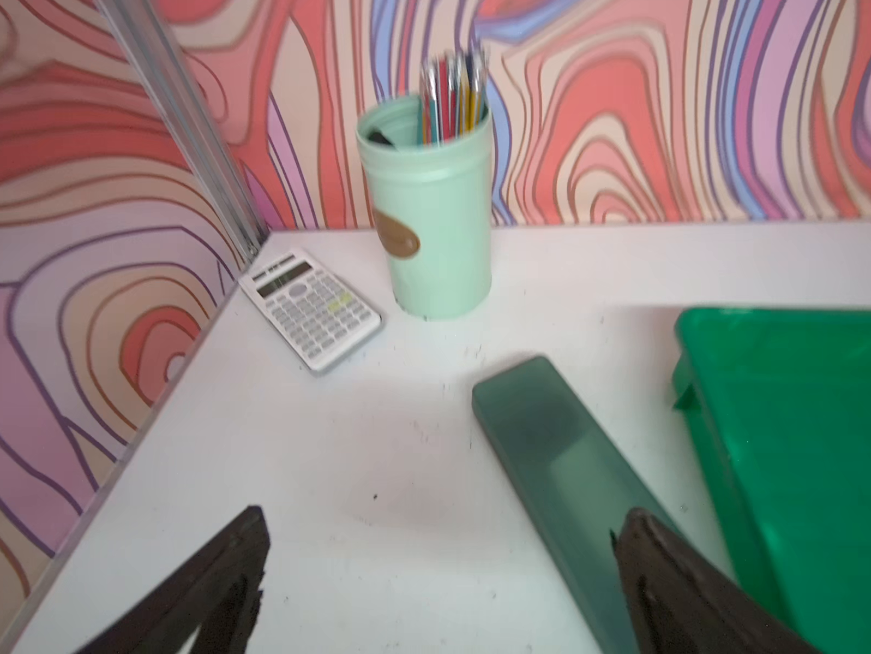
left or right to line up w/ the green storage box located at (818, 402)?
Right for the green storage box located at (818, 402).
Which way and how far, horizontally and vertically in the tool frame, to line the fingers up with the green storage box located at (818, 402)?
Shift 271 mm right and 79 mm down.
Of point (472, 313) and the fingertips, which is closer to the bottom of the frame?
The fingertips are nearer the bottom of the frame than point (472, 313).
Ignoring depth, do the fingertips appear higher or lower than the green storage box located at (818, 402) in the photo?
The fingertips are lower in the photo.
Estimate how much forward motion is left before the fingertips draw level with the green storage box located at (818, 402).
Approximately 146 mm.
